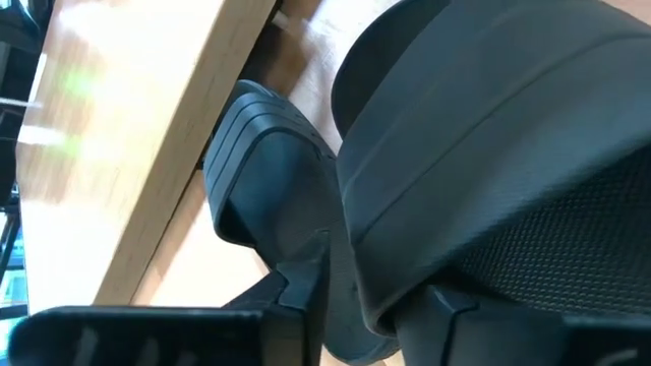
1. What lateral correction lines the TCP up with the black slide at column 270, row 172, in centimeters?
Left by 5.2 centimetres.
